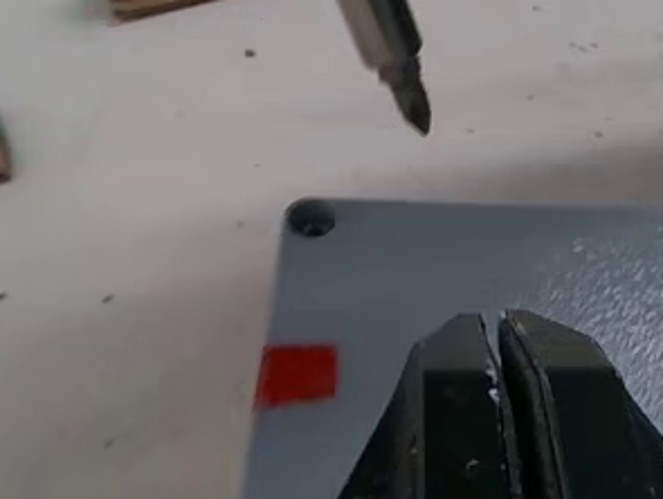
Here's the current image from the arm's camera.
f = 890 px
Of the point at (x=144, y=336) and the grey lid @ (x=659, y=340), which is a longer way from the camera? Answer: the point at (x=144, y=336)
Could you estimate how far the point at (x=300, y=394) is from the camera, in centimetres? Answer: 12.5 centimetres
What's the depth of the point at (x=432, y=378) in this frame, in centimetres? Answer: 7.8 centimetres
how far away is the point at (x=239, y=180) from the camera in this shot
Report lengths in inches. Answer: 9.0 inches
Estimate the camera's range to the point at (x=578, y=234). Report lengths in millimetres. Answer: 134 millimetres
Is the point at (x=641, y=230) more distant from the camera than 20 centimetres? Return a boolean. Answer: false
